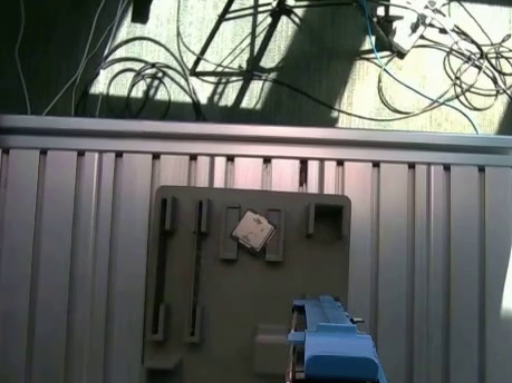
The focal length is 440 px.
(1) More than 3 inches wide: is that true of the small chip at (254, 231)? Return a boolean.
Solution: False
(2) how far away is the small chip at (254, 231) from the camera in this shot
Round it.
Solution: 18 inches
